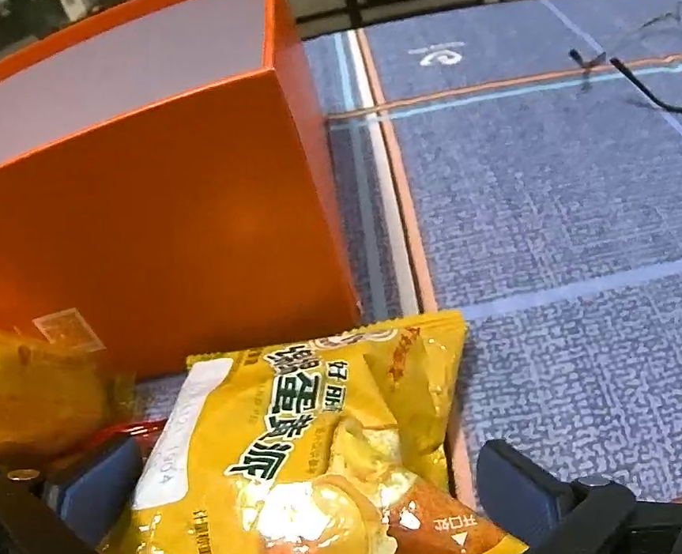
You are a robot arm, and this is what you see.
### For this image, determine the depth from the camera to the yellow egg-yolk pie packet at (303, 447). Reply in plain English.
Its depth is about 11.8 centimeters.

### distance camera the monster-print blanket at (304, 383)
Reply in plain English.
I don't see a monster-print blanket.

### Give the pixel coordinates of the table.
(658, 258)

